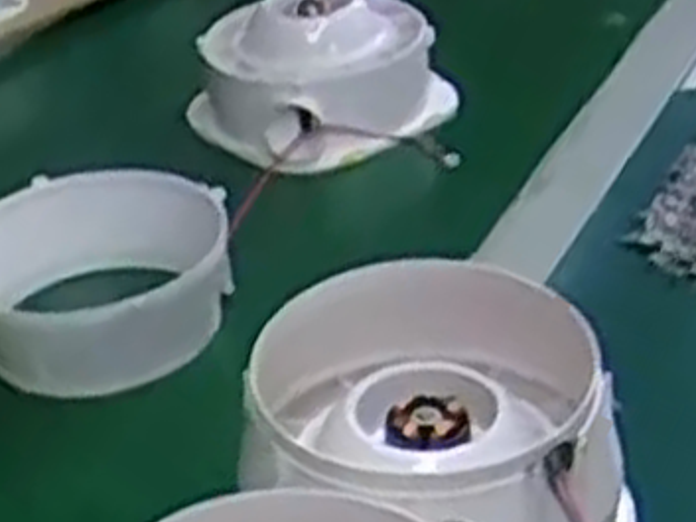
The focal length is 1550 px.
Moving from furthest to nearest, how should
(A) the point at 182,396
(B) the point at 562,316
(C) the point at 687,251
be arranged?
(A) the point at 182,396
(C) the point at 687,251
(B) the point at 562,316

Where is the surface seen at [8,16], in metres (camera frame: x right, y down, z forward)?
(-0.231, -0.166, 1.044)

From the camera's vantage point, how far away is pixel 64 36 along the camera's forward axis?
1.090 meters

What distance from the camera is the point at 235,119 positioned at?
86.5cm

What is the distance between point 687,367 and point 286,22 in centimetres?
31.7

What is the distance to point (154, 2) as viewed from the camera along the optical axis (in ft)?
3.730

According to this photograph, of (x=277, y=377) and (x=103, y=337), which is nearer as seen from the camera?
(x=277, y=377)

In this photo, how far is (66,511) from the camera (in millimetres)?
1008

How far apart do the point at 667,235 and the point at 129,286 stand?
10.05 inches

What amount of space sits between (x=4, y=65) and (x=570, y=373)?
61.9 cm

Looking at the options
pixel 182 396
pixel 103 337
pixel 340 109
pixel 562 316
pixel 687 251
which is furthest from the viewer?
pixel 182 396

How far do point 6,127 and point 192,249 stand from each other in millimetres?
381

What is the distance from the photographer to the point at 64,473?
3.284ft

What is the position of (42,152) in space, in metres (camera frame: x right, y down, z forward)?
(-0.217, -0.077, 1.090)

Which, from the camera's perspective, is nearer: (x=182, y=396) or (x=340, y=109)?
(x=340, y=109)

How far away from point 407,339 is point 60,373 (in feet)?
0.665

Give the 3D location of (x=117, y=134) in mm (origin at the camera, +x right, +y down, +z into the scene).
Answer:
(-169, -92, 1126)

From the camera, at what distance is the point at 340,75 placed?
849mm

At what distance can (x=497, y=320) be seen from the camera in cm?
53.6

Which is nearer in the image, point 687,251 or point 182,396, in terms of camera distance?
point 687,251

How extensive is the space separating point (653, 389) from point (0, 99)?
567 millimetres

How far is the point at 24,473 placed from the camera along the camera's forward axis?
100.1 centimetres

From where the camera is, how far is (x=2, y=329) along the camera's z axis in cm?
67.2
